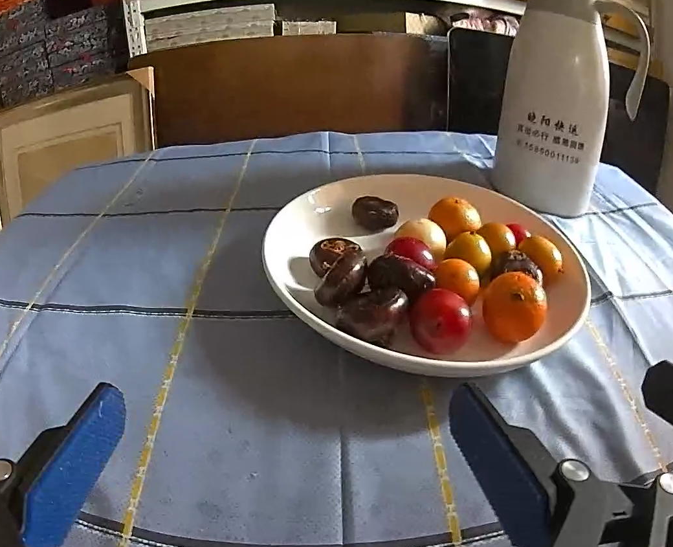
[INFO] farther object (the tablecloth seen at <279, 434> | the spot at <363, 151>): The spot at <363, 151>.
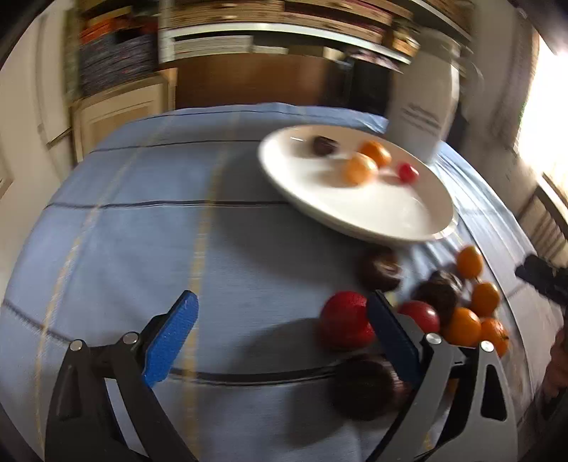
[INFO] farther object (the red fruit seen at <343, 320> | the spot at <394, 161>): The spot at <394, 161>.
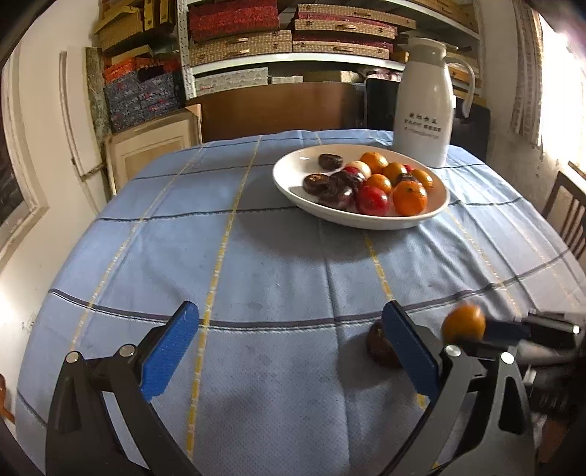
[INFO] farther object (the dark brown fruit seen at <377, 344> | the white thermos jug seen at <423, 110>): The white thermos jug.
